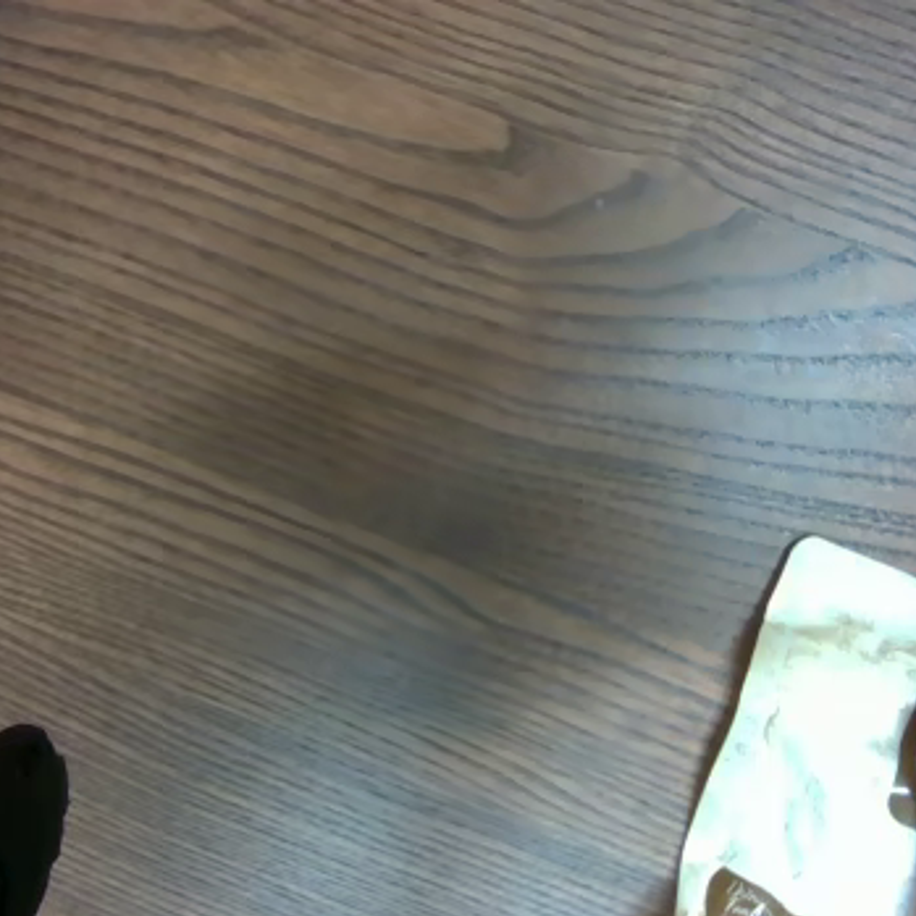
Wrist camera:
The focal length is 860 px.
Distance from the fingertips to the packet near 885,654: 18 cm.
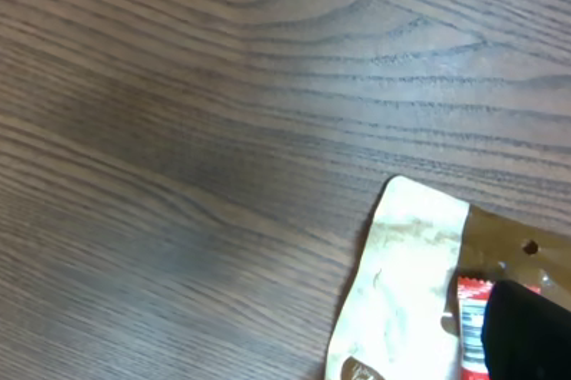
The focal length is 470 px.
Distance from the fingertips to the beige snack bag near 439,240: 18 cm.
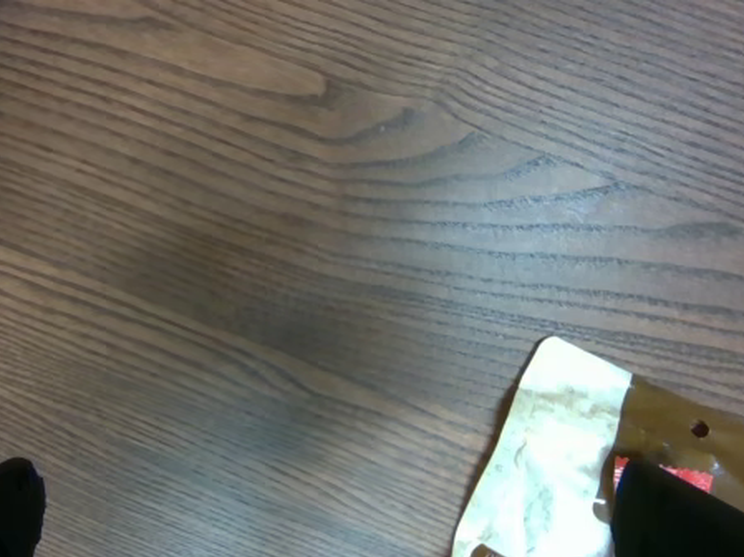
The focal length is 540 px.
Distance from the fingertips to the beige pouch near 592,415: 19 cm.
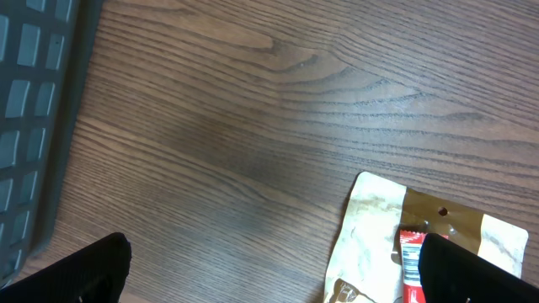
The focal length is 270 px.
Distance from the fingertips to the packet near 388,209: 18 cm.
